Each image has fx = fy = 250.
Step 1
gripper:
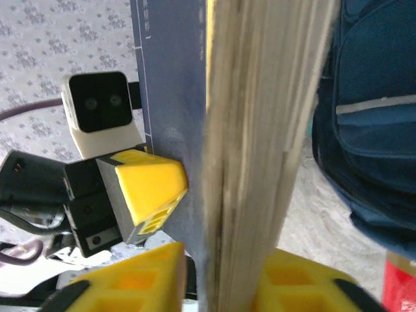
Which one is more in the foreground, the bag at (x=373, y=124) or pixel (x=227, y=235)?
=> Pixel (x=227, y=235).
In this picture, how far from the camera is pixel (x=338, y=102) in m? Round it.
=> Approx. 0.30 meters.
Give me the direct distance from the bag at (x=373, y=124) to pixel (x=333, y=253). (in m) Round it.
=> Approx. 0.18 meters.
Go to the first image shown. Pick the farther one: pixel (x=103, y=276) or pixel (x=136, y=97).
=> Pixel (x=136, y=97).
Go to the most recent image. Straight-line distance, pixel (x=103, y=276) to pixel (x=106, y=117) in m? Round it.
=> Approx. 0.15 meters.
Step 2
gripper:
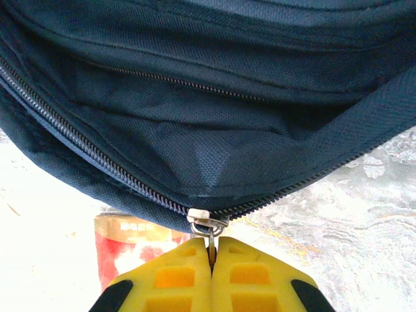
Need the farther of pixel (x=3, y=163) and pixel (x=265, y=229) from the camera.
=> Pixel (x=3, y=163).
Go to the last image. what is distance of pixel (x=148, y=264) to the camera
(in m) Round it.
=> Approx. 0.07 meters.
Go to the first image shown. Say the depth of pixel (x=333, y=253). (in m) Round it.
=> Approx. 0.34 meters.
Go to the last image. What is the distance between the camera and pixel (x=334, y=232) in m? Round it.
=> Approx. 0.16 meters.
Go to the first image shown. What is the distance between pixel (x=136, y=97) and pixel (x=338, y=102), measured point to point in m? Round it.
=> Approx. 0.23 meters.
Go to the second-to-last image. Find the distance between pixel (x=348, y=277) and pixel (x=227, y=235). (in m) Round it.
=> Approx. 0.03 meters.
